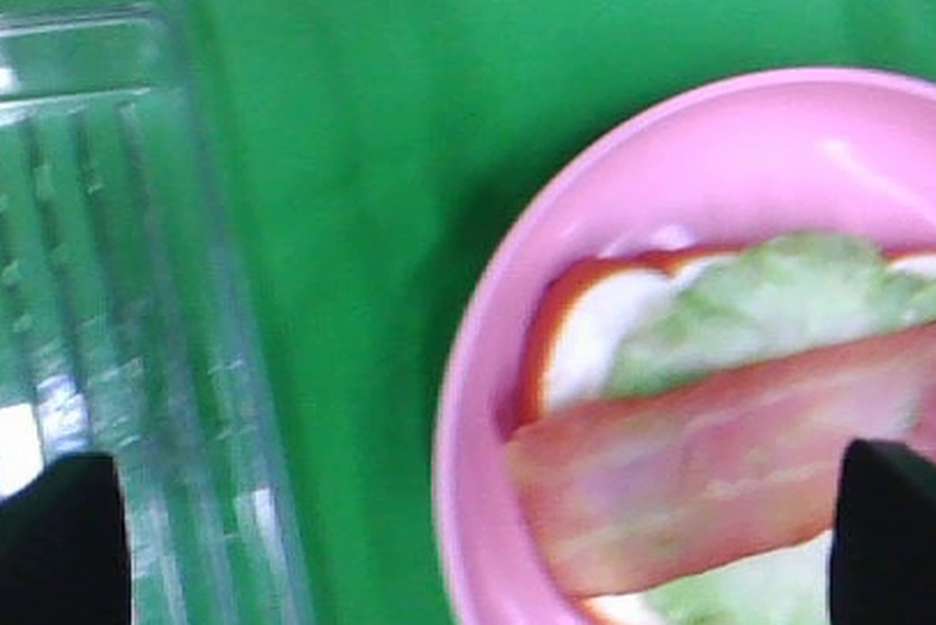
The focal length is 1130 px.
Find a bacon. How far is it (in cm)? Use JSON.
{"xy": [644, 492], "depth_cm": 26.4}
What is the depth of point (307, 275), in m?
0.28
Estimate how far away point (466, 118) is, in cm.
29.7
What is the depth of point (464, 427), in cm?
26.7
